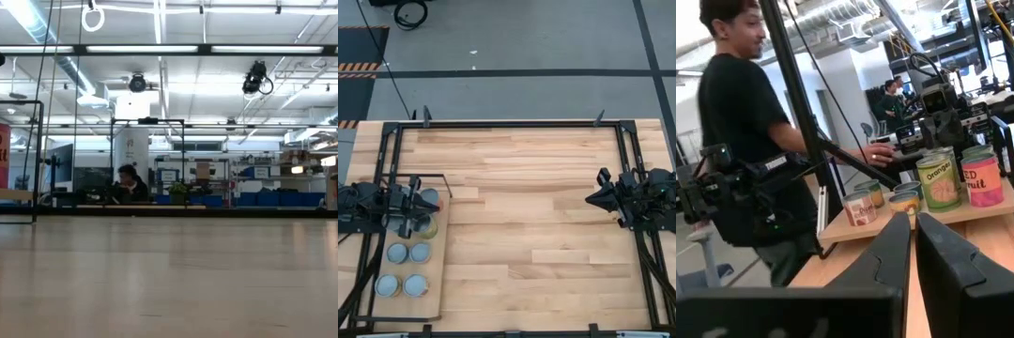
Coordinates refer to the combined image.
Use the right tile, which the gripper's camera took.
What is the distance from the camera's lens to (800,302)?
0.04 m

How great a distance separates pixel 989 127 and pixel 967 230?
0.651 ft

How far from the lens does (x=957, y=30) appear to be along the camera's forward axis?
4918 mm

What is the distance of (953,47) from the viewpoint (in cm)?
485.0

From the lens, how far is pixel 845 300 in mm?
35

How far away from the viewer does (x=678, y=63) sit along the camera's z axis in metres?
5.21

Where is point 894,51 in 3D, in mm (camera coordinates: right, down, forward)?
(884, -2093, 5362)

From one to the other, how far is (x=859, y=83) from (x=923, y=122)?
5.16 m

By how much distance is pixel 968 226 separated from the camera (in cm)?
56.6

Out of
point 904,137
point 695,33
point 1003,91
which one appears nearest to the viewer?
point 904,137

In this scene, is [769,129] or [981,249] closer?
[981,249]

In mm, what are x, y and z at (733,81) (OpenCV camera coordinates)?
(-340, -273, 1000)

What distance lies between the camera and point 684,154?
5379mm

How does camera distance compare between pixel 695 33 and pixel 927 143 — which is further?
pixel 695 33

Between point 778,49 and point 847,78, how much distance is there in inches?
195.21

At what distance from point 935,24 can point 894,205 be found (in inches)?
204.30

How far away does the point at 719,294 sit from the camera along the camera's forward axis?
37 mm
